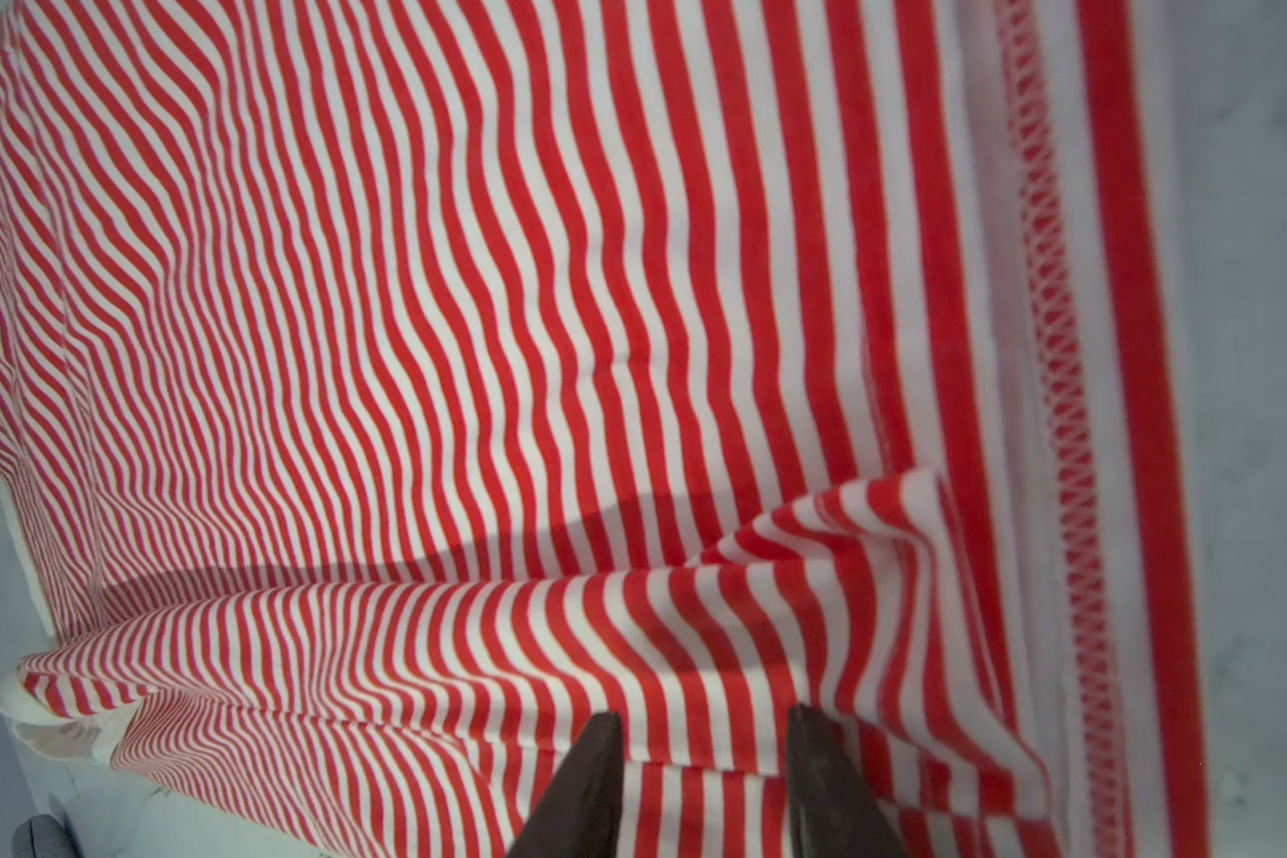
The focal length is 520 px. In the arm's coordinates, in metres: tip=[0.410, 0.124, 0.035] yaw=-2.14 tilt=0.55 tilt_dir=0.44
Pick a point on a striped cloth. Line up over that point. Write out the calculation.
Striped cloth: at (552, 360)
Spot straight below the gripper: (726, 690)
Gap right in the picture ≈ -0.045 m
Gap up in the picture ≈ 0.063 m
Picture right, in the arm's axes = (cos(yaw), sin(yaw)) = (cos(-2.14), sin(-2.14)) = (-0.539, -0.842)
Picture up, in the arm's axes = (-sin(yaw), cos(yaw)) = (0.842, -0.539)
Move = gap right × picture right + gap up × picture up = -0.045 × (-0.539, -0.842) + 0.063 × (0.842, -0.539) = (0.077, 0.004) m
Goal = tip + move = (0.410, 0.124) + (0.077, 0.004) = (0.487, 0.128) m
Length of the move = √(0.077² + 0.004²) = 0.077 m
Lined up already (within 0.02 m)? 0.077 ≥ 0.02, so no
